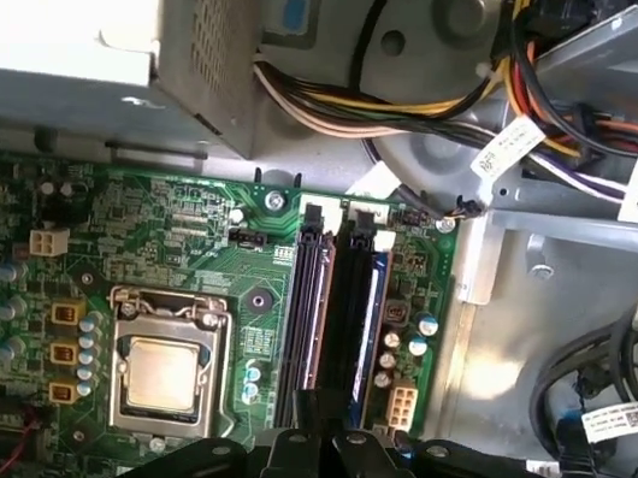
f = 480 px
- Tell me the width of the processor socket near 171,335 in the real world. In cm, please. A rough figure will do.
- approximately 5 cm
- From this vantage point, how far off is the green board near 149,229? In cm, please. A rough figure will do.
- approximately 20 cm
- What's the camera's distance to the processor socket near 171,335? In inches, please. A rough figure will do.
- approximately 8 in
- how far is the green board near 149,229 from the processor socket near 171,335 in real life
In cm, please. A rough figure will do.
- approximately 5 cm
